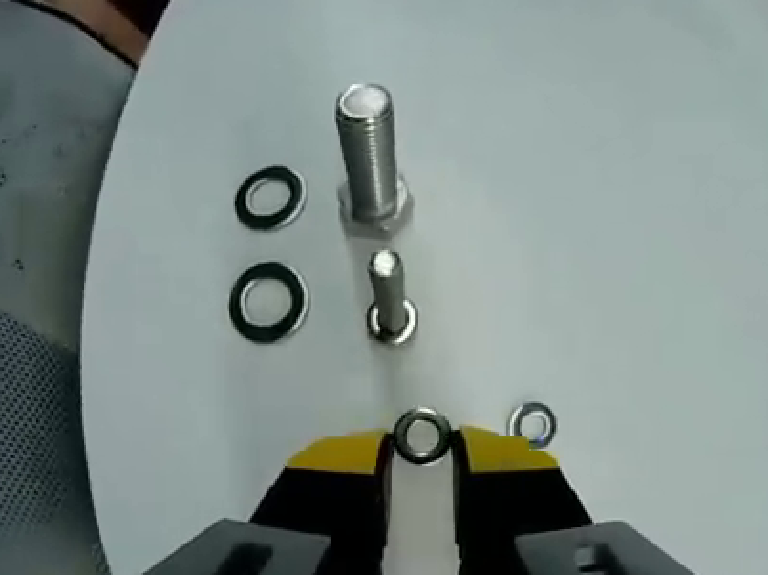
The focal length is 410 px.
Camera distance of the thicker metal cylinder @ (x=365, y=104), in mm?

121 millimetres

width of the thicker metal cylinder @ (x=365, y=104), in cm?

1.8 centimetres

